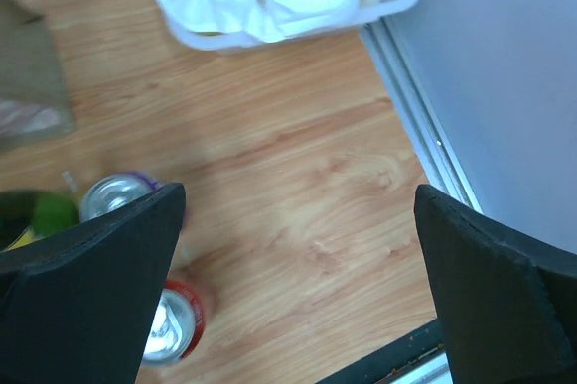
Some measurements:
Query: Along the gripper's forward direction, how far do the fingertips have left to the bin at pixel (204, 39)?
Result: 8.7 in.
Query: How much reach is still needed along the approach axis to get level with the metal rail at pixel (417, 126)?
Result: 10.2 in.
Query: how much left or right till im lined up with the bin at pixel (204, 39)
Result: 3.8 in left.
Query: How far must the arm move sideways so the gripper is aligned with the metal rail at pixel (417, 126)?
Result: 5.5 in right.
